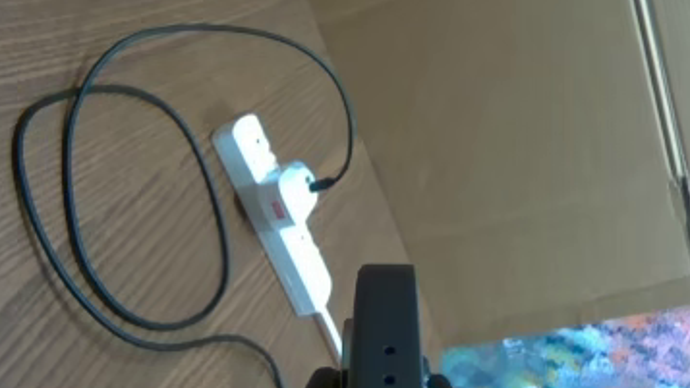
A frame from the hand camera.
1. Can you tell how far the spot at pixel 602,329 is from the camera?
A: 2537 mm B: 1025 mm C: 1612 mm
B
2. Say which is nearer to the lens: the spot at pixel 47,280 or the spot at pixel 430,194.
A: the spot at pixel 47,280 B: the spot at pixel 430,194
A
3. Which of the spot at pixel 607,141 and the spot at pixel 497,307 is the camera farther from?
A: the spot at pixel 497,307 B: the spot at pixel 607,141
A
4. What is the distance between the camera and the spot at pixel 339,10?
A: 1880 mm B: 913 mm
B
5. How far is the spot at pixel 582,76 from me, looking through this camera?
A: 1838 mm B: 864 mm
B
